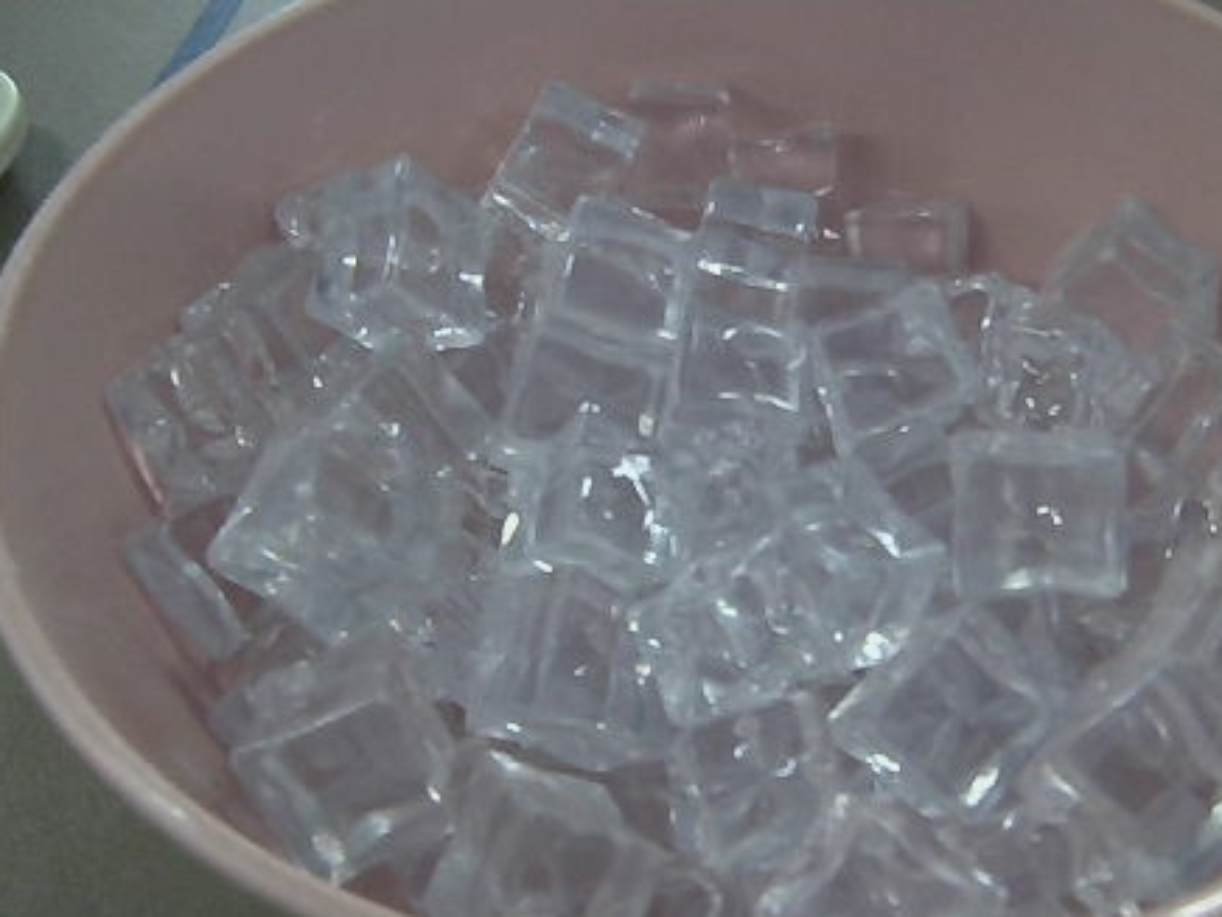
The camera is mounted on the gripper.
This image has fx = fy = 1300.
Q: How broad is the ice at (1035, 497) (cm)?
A: 2.4 centimeters.
Q: Let me know the depth of the ice at (1035, 497). Answer in cm.
A: 19.2 centimeters.
